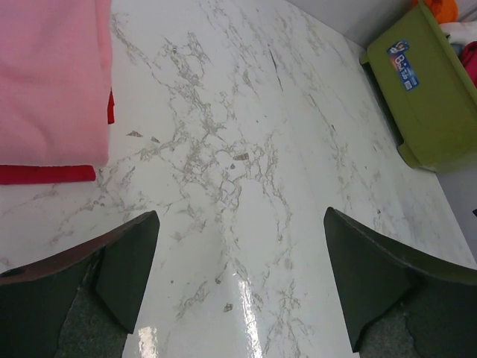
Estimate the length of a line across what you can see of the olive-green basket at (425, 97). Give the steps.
Actual size ≈ 36.1 cm
Edge pixels: (396, 22), (458, 168)
Size in pixels = sqrt((458 - 396)^2 + (168 - 22)^2) = 159 px
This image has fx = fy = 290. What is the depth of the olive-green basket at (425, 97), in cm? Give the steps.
Depth = focal length * actual size / size in pixels = 290 * 36.1 / 159 = 65.8 cm
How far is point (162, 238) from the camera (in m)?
0.254
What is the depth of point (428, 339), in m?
0.067
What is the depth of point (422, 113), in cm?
60.4
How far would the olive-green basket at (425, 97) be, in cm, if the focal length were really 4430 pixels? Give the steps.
Depth = focal length * actual size / size in pixels = 4430 * 36.1 / 159 = 1005.8 cm
